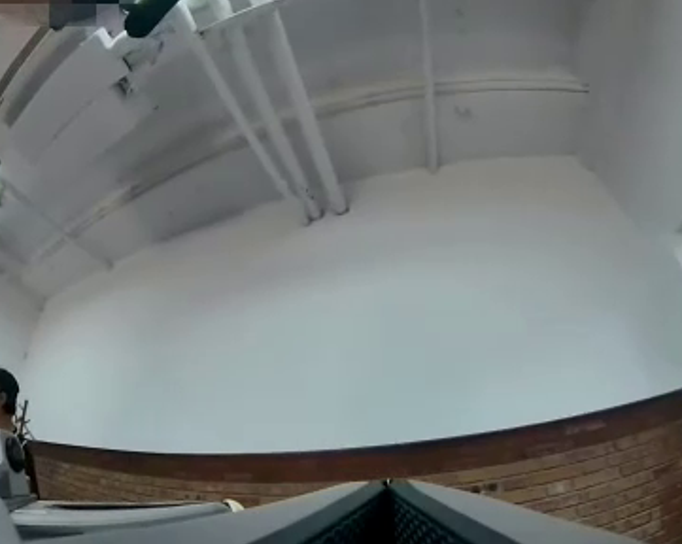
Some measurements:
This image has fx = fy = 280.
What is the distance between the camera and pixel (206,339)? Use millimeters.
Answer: 1588 mm.
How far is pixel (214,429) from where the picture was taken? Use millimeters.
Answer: Depth: 1241 mm.
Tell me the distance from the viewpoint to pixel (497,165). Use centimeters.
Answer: 174 cm or so.
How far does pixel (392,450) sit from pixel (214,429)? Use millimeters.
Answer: Approximately 878 mm.
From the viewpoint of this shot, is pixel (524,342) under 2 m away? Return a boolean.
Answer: True
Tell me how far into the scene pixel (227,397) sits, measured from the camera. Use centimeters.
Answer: That's 132 cm.
